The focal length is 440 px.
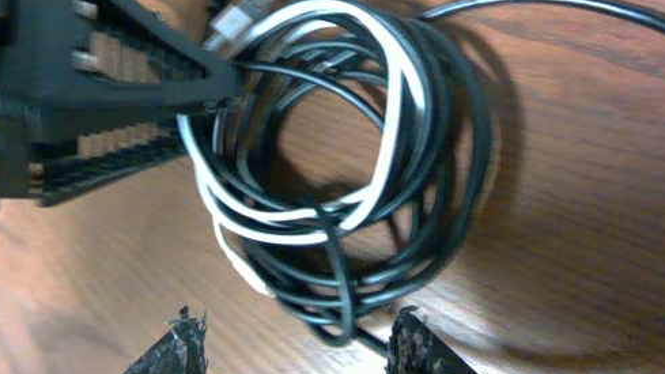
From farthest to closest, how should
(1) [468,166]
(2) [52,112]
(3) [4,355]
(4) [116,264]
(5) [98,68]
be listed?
(3) [4,355]
(4) [116,264]
(1) [468,166]
(5) [98,68]
(2) [52,112]

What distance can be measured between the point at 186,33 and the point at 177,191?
9.7 cm

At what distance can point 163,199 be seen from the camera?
0.238m

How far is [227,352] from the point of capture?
0.196 metres

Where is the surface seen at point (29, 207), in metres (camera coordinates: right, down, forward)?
(-0.230, 0.015, 0.311)

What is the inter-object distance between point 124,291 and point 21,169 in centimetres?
12.2

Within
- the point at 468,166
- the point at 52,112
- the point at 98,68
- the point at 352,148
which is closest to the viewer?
the point at 52,112

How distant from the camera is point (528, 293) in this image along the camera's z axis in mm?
145

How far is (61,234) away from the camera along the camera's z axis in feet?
0.925

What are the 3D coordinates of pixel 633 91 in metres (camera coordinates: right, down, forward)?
(0.091, -0.029, 0.144)

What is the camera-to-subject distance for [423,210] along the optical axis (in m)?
0.165

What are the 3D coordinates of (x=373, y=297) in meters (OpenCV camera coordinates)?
(0.014, 0.039, 0.156)

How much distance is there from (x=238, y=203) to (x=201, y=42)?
122mm

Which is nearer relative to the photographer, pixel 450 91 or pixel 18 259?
pixel 450 91

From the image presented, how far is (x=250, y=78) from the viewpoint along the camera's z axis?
205mm

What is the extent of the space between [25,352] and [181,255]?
0.160 meters

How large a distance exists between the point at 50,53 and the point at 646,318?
184mm

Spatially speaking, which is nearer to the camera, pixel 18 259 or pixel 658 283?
pixel 658 283

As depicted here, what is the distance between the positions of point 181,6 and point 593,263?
25.2cm

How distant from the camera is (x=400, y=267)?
15.4 cm

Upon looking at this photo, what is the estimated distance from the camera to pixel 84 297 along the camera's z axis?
0.838ft

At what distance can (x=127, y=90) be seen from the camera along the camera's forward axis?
0.446ft

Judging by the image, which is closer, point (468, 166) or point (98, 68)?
point (98, 68)
